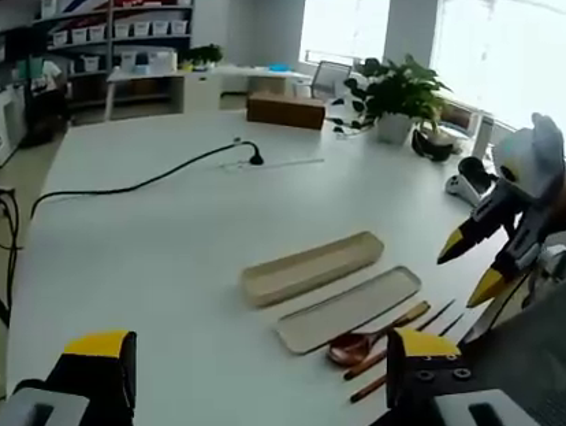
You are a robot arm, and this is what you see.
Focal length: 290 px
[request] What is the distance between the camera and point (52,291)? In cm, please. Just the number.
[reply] 30.0
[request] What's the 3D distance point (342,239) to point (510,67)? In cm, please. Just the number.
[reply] 218.0
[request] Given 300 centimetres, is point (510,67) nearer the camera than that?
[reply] Yes
